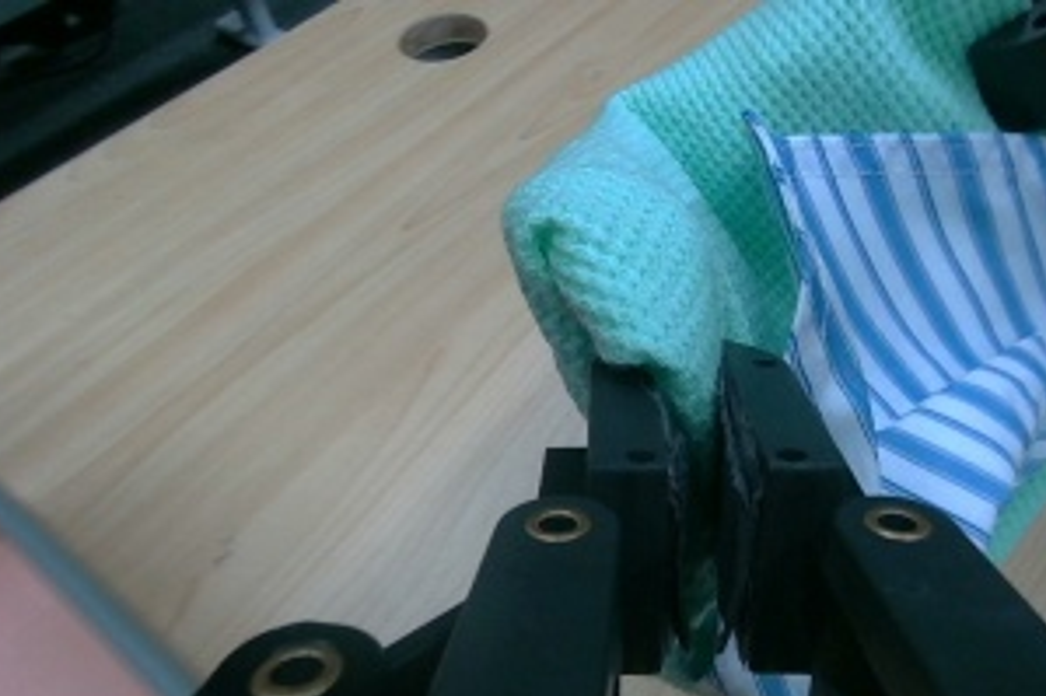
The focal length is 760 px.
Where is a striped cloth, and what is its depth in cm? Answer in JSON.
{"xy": [977, 330], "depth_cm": 13.2}
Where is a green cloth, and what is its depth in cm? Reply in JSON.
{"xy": [648, 246], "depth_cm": 9.8}
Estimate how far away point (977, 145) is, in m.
0.128
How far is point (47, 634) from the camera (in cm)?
23.2
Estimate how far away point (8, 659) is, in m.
0.229
